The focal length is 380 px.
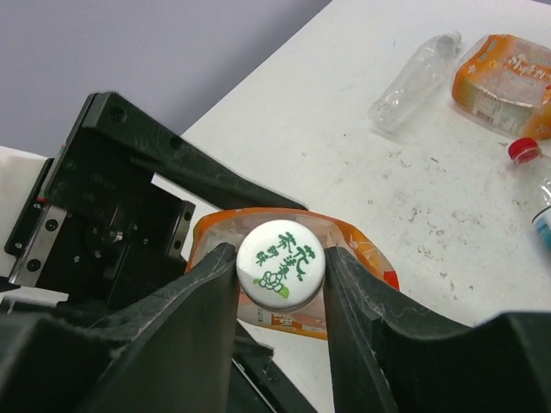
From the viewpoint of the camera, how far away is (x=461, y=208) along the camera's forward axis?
0.472 m

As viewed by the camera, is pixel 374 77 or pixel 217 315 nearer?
pixel 217 315

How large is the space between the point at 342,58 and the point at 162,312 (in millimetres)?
675

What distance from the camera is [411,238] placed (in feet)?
1.556

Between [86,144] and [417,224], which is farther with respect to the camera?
[417,224]

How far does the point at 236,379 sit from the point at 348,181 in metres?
0.303

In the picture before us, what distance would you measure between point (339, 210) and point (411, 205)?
9.8cm

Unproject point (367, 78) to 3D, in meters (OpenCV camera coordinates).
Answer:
(0.157, -0.218, 0.629)

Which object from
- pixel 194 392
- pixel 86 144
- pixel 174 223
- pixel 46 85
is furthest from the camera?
pixel 46 85

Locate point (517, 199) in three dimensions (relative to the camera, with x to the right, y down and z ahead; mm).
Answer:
(305, -9, 456)

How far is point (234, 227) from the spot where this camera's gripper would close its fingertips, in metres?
0.029

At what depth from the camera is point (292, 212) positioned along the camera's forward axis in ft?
0.580

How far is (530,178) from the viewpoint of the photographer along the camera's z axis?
1.374ft

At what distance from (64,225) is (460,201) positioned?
45.4cm

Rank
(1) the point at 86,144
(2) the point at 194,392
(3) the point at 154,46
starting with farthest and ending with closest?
1. (3) the point at 154,46
2. (1) the point at 86,144
3. (2) the point at 194,392

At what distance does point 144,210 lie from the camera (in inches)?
8.26

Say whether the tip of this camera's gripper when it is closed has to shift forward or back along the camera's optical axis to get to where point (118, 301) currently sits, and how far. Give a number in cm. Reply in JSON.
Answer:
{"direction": "forward", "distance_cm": 3.8}

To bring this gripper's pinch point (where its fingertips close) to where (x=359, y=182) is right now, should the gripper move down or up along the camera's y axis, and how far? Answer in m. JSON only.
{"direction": "up", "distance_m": 0.052}

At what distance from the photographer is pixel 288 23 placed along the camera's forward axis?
30.29 inches

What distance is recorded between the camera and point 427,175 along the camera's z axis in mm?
510

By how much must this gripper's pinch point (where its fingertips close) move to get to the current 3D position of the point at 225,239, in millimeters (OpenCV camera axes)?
(-24, -3, 16)

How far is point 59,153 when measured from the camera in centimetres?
18.1

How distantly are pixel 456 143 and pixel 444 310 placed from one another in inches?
9.42

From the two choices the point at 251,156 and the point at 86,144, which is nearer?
the point at 86,144

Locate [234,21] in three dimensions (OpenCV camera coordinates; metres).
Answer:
(-0.075, -0.341, 0.687)

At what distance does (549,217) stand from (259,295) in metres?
0.400

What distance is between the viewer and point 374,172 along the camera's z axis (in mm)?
538
